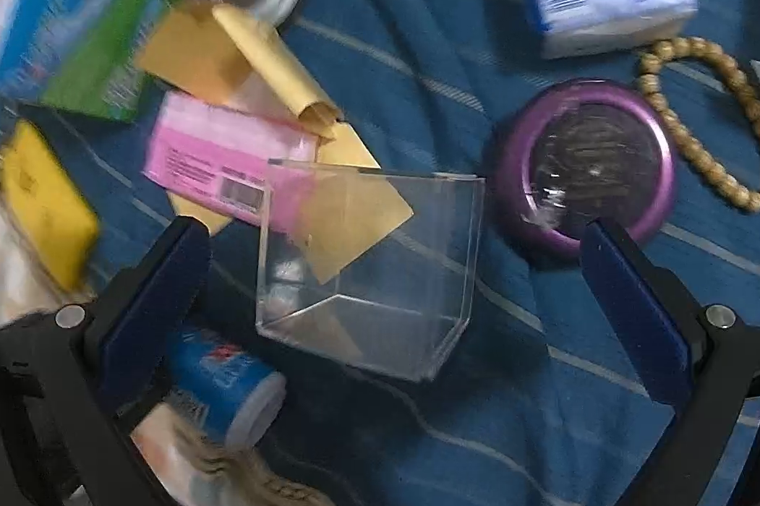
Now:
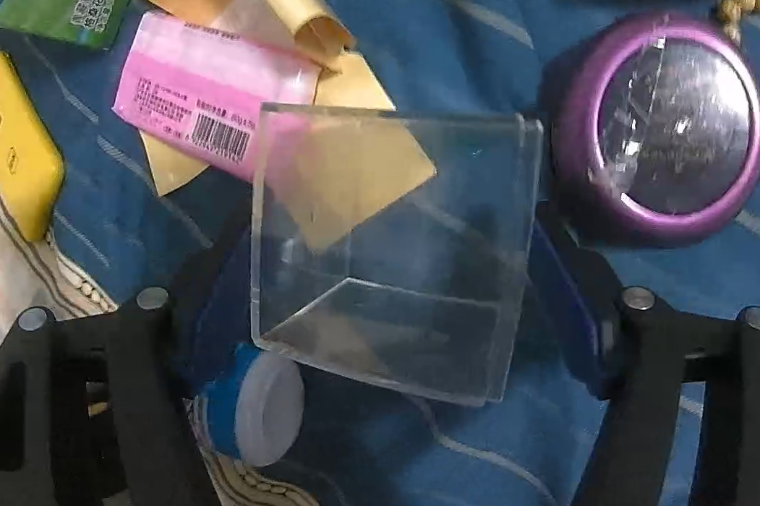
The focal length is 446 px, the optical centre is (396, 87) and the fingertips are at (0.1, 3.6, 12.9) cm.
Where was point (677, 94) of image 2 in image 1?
[590, 146]
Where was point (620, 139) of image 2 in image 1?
[545, 186]
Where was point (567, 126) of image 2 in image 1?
[505, 177]
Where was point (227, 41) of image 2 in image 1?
[241, 117]
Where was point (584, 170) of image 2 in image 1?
[518, 213]
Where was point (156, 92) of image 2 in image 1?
[184, 160]
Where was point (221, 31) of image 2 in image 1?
[236, 109]
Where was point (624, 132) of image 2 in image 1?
[548, 180]
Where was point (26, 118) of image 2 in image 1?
[58, 181]
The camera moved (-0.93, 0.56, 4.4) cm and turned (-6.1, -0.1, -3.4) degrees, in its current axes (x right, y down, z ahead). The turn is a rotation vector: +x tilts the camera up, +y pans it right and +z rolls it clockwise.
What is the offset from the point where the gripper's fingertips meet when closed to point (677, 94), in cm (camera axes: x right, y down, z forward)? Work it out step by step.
In image 1: (590, 146)
Lens distortion: too large to triangulate
Estimated depth ≈ 11.5 cm
Right of the camera ≈ 8.4 cm
Down from the camera ≈ 0.2 cm
Offset = (right, down, depth) − fingertips = (8.4, 0.2, 11.5) − (0.1, 3.6, 12.9) = (8.3, -3.4, -1.4) cm
Between the fingers? no
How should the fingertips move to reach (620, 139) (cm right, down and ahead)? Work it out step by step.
In image 1: (545, 186)
Lens distortion: too large to triangulate
Estimated depth ≈ 11.9 cm
Right of the camera ≈ 6.6 cm
Down from the camera ≈ 1.5 cm
Offset = (right, down, depth) − fingertips = (6.6, 1.5, 11.9) − (0.1, 3.6, 12.9) = (6.5, -2.1, -1.0) cm
Between the fingers? no
